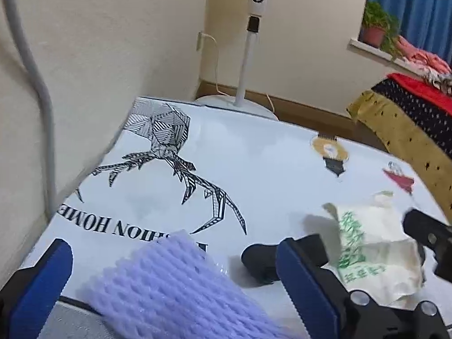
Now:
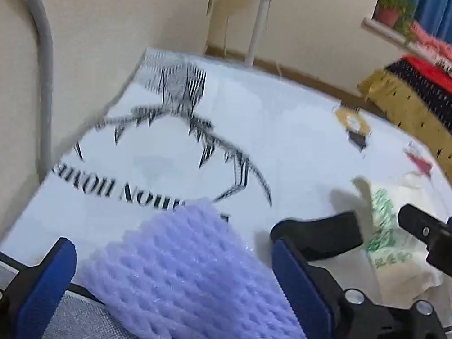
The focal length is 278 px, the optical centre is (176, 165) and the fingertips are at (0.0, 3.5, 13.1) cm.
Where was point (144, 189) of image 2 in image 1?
[134, 225]
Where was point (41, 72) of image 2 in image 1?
[44, 131]
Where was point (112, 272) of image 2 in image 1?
[107, 290]
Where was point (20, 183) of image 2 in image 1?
[29, 224]
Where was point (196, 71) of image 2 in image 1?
[181, 117]
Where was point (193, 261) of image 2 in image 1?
[172, 281]
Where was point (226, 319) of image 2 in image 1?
[199, 326]
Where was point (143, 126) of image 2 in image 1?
[133, 170]
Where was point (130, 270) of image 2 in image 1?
[121, 288]
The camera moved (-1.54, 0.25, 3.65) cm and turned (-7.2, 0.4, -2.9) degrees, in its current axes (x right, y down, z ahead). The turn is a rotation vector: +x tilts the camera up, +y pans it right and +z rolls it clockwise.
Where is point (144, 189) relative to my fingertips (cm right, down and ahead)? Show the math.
In image 1: (134, 225)
Lens distortion: too large to triangulate
Estimated depth ≈ 18.3 cm
Right of the camera = (x - centre x) × depth / focal length = (144 - 176) × 18.3 / 278 = -2.1 cm
Down from the camera = (y - centre y) × depth / focal length = (189 - 165) × 18.3 / 278 = 1.6 cm
Offset = (right, down, depth) - fingertips = (-2.1, 1.6, 18.3) - (0.0, 3.5, 13.1) = (-2.1, -1.9, 5.2) cm
Between the fingers? no
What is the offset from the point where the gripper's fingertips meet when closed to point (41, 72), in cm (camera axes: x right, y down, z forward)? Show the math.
In image 1: (44, 131)
Lens distortion: too large to triangulate
Estimated depth ≈ 13.9 cm
Right of the camera ≈ -7.7 cm
Down from the camera ≈ -5.3 cm
Offset = (right, down, depth) - fingertips = (-7.7, -5.3, 13.9) - (0.0, 3.5, 13.1) = (-7.7, -8.8, 0.8) cm
Between the fingers? no
